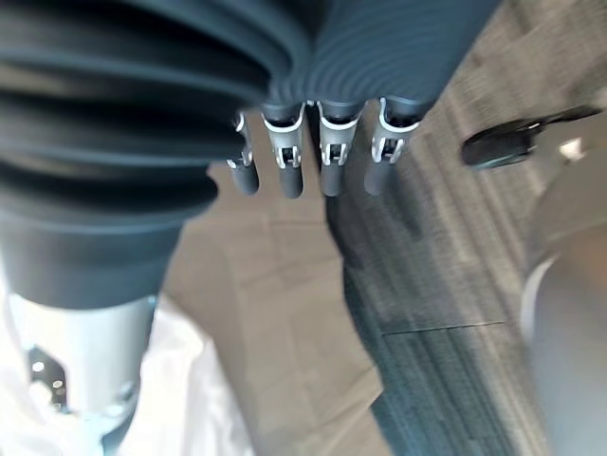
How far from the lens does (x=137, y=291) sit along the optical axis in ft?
0.248

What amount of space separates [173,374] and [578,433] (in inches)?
13.58

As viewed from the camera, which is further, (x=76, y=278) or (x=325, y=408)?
(x=325, y=408)

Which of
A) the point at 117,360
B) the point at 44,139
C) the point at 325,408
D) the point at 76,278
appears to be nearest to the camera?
the point at 44,139

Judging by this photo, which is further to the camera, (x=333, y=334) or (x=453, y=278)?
(x=453, y=278)

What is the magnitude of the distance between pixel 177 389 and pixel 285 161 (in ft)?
1.015

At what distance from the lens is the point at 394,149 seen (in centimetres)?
15.9

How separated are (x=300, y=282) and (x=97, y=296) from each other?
1.365 ft

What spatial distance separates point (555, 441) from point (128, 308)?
0.167 meters

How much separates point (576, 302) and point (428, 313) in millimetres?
595

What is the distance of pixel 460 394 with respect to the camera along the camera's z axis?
69.2 centimetres

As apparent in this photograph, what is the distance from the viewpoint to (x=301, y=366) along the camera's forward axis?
1.446 ft

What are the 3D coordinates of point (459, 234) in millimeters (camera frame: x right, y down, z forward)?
(337, -15, 598)

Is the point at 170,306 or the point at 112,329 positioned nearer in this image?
the point at 112,329

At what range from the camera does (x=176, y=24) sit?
0.042m

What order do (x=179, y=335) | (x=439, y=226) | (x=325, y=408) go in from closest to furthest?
(x=179, y=335)
(x=325, y=408)
(x=439, y=226)

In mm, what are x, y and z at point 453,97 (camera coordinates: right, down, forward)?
(294, -259, 541)

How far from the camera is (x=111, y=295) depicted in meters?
0.071

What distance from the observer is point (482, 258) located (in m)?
0.588

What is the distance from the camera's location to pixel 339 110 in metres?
0.124

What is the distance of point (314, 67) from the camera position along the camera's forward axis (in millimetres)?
68

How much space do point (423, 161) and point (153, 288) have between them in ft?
2.054

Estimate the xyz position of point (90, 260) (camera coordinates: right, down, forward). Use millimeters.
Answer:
(-41, 4, 61)
